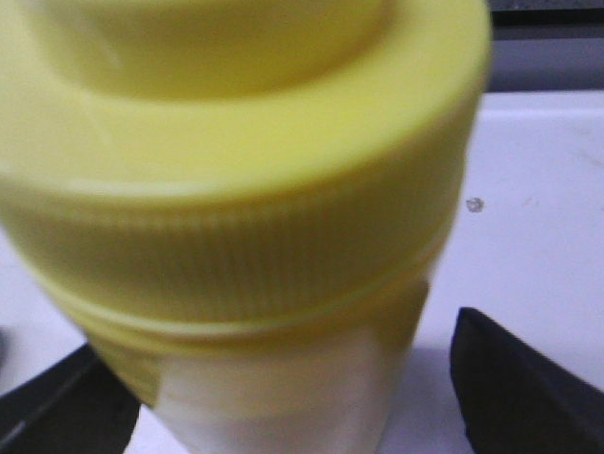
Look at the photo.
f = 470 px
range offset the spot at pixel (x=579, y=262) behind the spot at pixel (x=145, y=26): 9.1 cm
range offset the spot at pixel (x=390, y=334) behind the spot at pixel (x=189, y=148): 6.0 cm
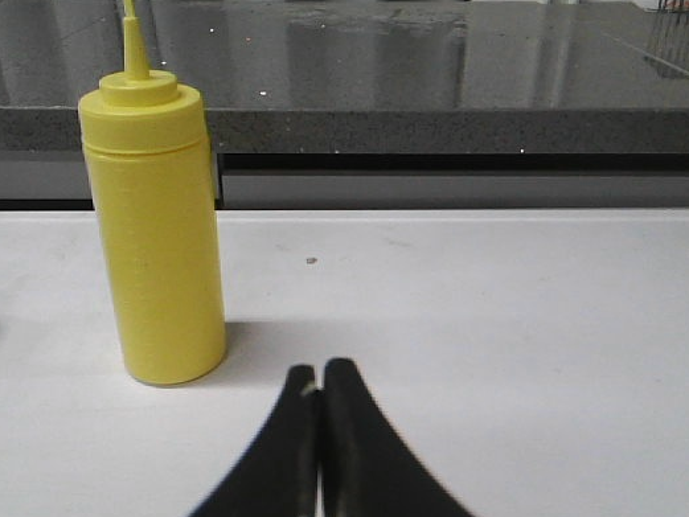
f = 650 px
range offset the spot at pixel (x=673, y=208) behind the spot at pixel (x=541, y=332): 16.9 cm
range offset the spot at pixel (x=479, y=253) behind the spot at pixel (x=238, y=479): 44.8 cm
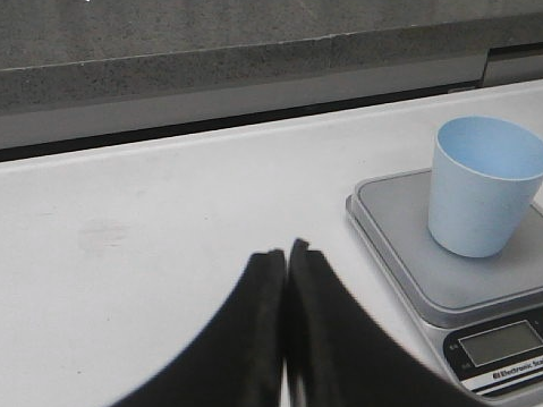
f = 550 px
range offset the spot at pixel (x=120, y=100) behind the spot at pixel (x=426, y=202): 9.8 cm
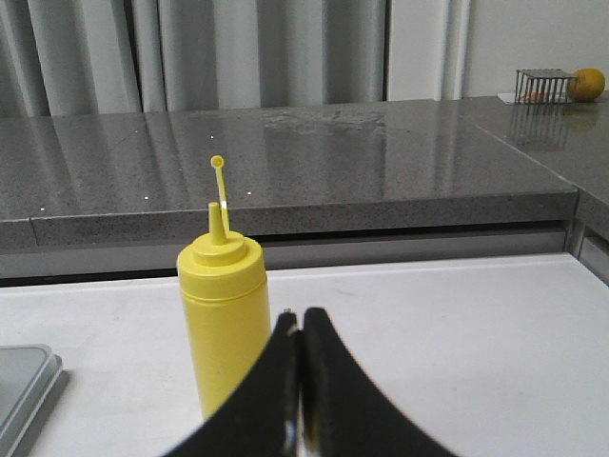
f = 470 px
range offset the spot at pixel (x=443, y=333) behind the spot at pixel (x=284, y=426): 42.7 cm
